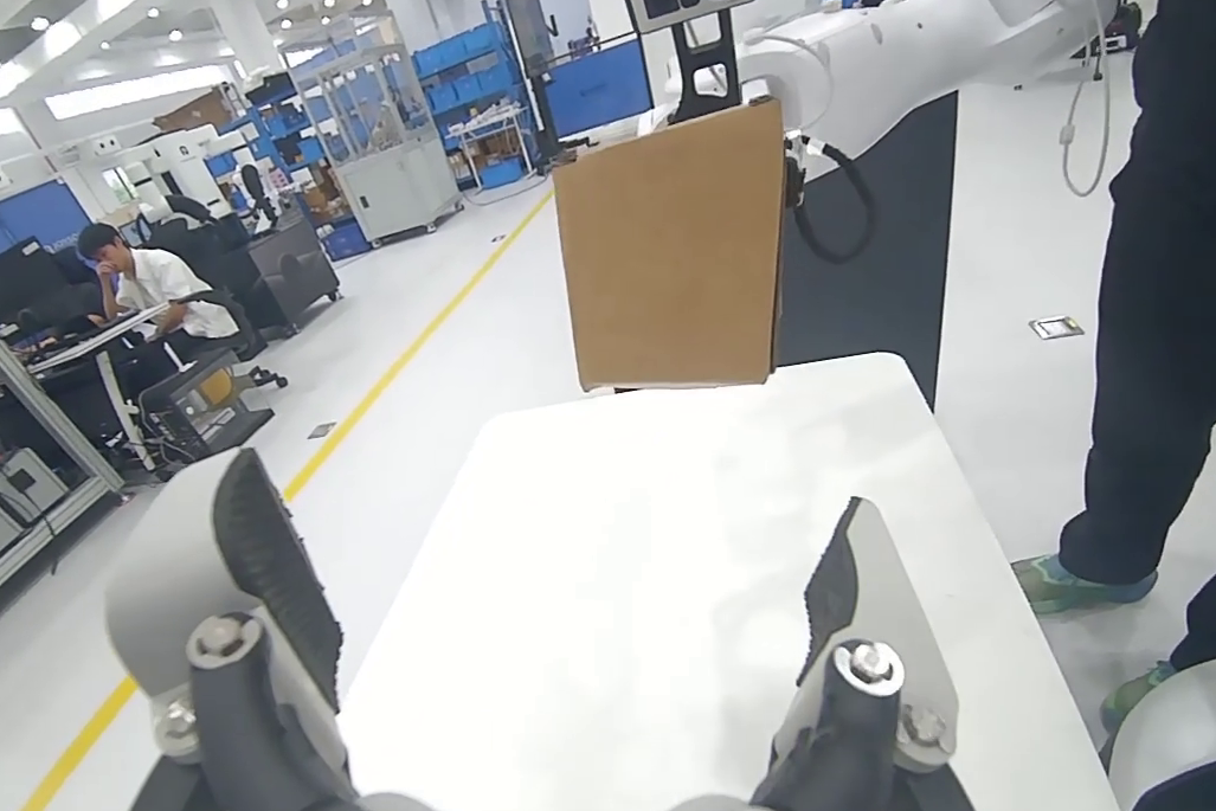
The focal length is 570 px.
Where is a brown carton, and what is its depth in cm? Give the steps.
Position in the image: (671, 251)
Opposite edges: (666, 127), (686, 386)
Span in pixels = √((686 - 666)² + (386 - 127)²) = 260 px
Actual span ≈ 9.0 cm
Distance = focal length × actual span / span in pixels = 570 × 9.0 / 260 = 19.7 cm
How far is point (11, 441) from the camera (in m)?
2.69
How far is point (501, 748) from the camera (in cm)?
46.3
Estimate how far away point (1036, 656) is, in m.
0.39
